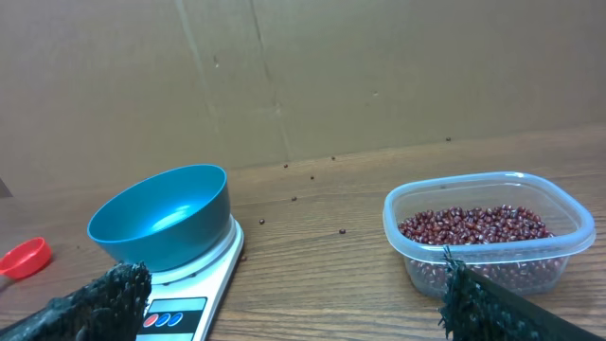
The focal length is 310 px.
required lateral move for the blue bowl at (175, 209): Left
gripper lateral delta to the white scale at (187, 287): 12.7 centimeters to the left
tool tip to the blue bowl along axis: 31.5 centimeters
